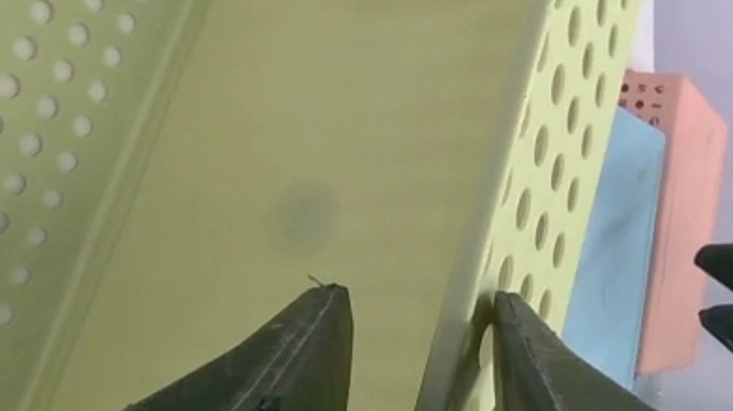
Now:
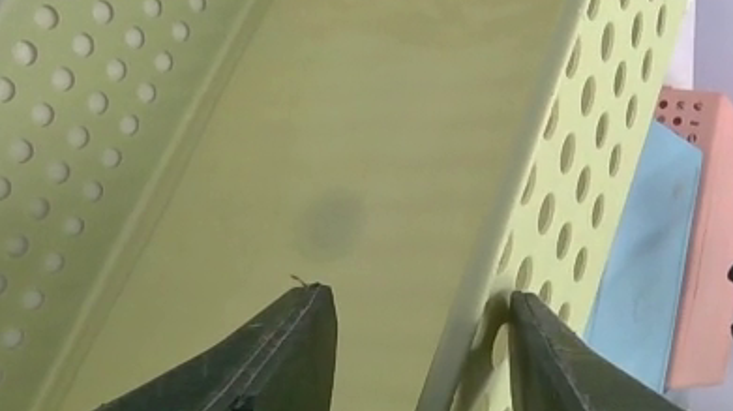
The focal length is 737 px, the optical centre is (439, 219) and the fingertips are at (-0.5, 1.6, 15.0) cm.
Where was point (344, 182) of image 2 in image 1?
[312, 177]
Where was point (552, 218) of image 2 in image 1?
[529, 212]
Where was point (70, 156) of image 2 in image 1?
[24, 166]
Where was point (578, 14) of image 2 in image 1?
[546, 9]
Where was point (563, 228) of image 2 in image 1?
[540, 218]
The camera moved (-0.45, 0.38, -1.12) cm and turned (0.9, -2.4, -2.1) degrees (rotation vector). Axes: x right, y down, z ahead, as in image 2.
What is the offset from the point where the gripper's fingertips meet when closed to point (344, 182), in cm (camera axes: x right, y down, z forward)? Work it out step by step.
Match in image 1: (312, 177)
Lens distortion: small
With the camera's turn undone = (312, 177) rotated by (-0.9, 2.4, 2.1) degrees = (345, 185)
Disparity in y = 185 − 182 = 3 px, too small to triangulate
Depth by eye ≈ 25.5 cm
Right of the camera = (x − centre x) × depth ÷ focal length = (344 − 439) × 25.5 ÷ 737 = -3.3 cm
Down from the camera = (y − centre y) × depth ÷ focal length = (182 − 219) × 25.5 ÷ 737 = -1.3 cm
From the fingertips = (right, down, depth) − fingertips = (-3.3, -1.3, 25.5) − (-0.5, 1.6, 15.0) = (-2.8, -2.9, 10.5) cm
Between the fingers? no
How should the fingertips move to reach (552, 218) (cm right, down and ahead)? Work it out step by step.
Match in image 1: (529, 212)
Lens distortion: small
With the camera's turn undone = (529, 212) rotated by (-0.9, 2.4, 2.1) degrees = (560, 227)
Disparity in y = 227 − 218 = 9 px, too small to triangulate
Depth by eye ≈ 15.8 cm
Right of the camera = (x − centre x) × depth ÷ focal length = (552 − 439) × 15.8 ÷ 737 = 2.4 cm
Down from the camera = (y − centre y) × depth ÷ focal length = (218 − 219) × 15.8 ÷ 737 = 0.0 cm
From the fingertips = (right, down, depth) − fingertips = (2.4, 0.0, 15.8) − (-0.5, 1.6, 15.0) = (2.9, -1.6, 0.8) cm
Between the fingers? no
